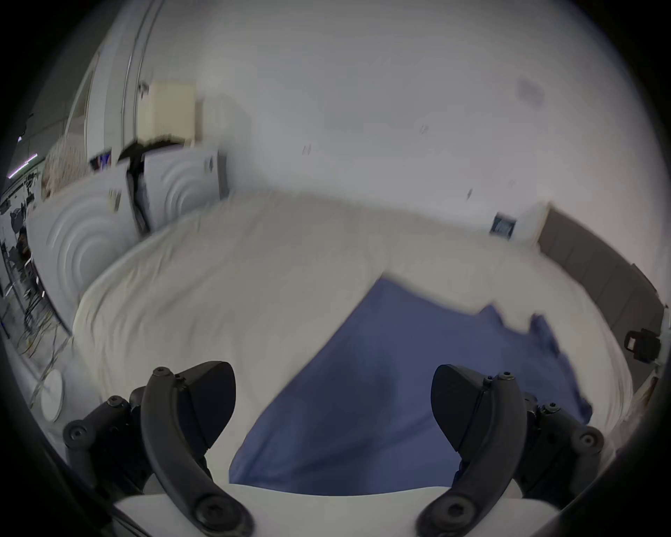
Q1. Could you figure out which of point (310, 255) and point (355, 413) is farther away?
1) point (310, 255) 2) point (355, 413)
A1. 1

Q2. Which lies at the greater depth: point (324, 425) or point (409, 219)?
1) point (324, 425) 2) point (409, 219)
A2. 2

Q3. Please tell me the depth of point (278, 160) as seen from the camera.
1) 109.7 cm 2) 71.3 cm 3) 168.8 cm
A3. 1

